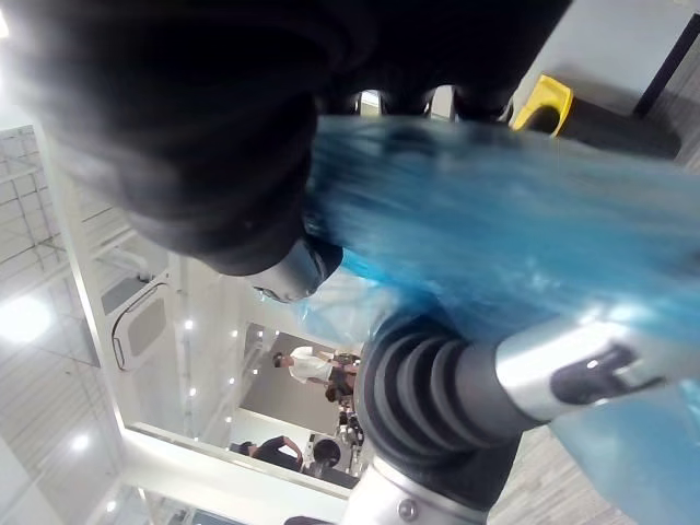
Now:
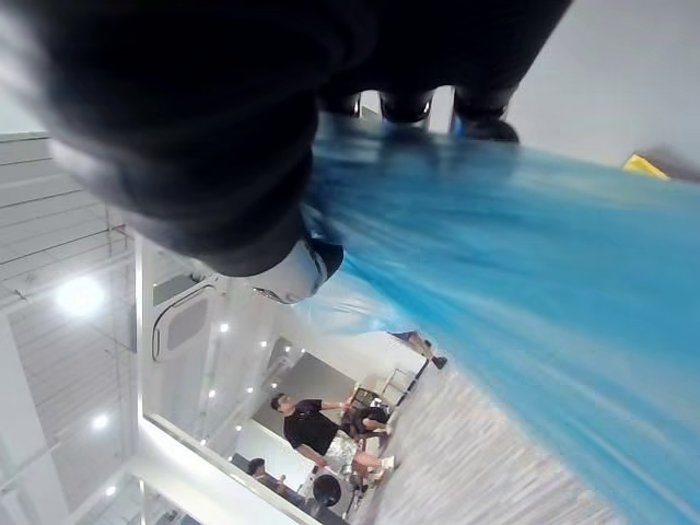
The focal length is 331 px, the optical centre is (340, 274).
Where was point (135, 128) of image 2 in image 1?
on the gripper
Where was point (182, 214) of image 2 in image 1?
on the gripper
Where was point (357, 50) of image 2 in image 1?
on the gripper
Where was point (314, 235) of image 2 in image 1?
on the gripper
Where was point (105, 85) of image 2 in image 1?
on the gripper
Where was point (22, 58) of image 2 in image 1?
on the gripper
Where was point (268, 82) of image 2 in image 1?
on the gripper
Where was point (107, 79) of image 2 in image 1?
on the gripper
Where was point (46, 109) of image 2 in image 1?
on the gripper
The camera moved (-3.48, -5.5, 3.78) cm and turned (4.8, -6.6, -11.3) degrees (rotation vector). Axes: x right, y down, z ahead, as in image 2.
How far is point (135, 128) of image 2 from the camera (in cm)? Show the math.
In image 1: it moves with the camera, so can't triangulate
Depth by eye ≈ 4.2 cm
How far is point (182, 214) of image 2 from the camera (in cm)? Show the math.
In image 1: it moves with the camera, so can't triangulate
Depth by eye ≈ 6.1 cm
